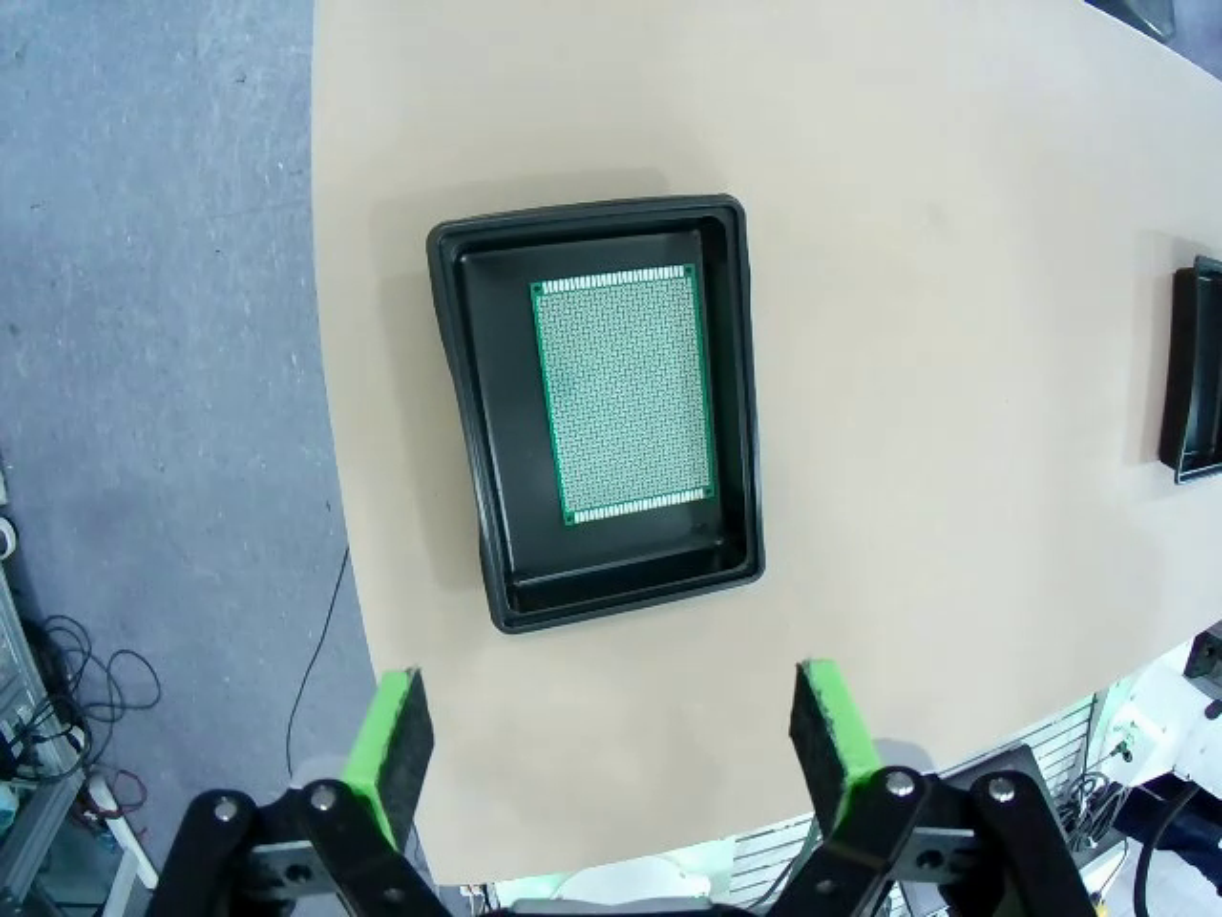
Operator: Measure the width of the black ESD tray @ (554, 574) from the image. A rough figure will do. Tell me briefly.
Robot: About 132 millimetres.
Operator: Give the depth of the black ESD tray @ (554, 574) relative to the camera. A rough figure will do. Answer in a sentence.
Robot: The black ESD tray @ (554, 574) sits about 346 millimetres away.
